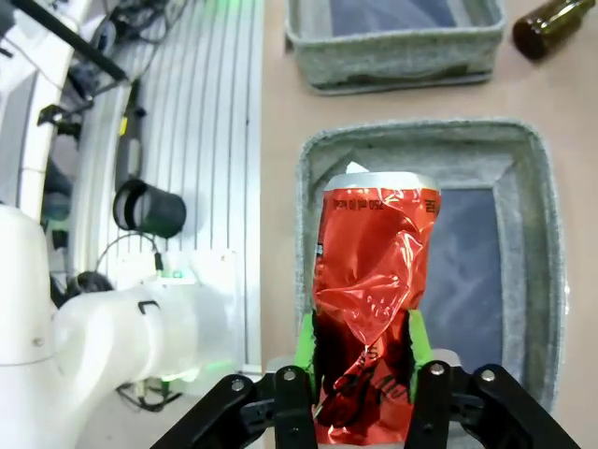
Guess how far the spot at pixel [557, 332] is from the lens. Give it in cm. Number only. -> 20.7
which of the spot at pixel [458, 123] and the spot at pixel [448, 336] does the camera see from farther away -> spot at pixel [448, 336]
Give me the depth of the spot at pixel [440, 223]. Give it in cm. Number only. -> 31.1
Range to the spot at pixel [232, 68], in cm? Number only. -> 55.8
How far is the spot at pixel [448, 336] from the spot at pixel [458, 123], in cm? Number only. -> 19.5
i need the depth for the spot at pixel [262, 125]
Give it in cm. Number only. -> 38.0
